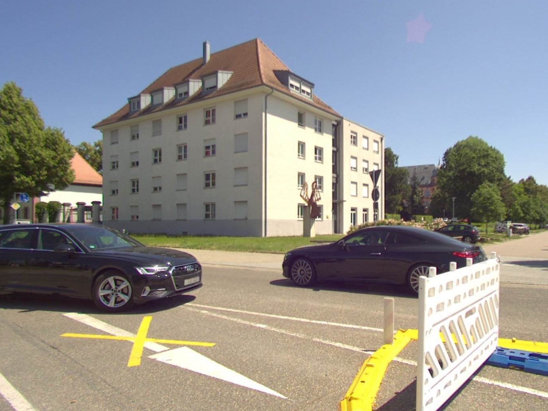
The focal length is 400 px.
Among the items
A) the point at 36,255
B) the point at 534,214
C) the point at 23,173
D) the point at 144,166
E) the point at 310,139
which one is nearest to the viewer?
the point at 36,255

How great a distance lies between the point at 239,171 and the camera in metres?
33.4

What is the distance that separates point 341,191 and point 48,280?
120 ft

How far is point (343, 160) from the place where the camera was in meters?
41.7

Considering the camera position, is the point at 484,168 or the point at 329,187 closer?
the point at 329,187

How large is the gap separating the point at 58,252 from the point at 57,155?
2656cm

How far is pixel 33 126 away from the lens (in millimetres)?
29356

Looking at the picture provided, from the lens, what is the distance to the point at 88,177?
6348cm

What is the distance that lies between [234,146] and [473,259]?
1107 inches

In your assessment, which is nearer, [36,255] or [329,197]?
[36,255]

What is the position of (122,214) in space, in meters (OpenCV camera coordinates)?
(-15.89, 0.94, 43.91)

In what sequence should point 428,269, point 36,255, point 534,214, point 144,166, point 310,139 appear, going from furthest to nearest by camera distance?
point 534,214 → point 144,166 → point 310,139 → point 428,269 → point 36,255

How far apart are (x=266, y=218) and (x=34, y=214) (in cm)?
4075

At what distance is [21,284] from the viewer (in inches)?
284

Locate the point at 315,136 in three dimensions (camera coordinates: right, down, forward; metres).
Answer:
(3.96, -6.26, 37.50)

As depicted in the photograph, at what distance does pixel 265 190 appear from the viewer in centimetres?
3163

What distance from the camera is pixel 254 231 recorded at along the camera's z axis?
32.1 m

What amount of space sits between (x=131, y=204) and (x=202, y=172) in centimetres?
1118

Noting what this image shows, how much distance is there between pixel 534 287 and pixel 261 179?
2595 centimetres

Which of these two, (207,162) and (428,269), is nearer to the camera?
(428,269)

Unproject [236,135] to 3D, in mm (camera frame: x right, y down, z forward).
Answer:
(-3034, -5580, 33702)

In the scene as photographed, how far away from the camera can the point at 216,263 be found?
53.1ft

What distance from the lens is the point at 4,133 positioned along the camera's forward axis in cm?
2850
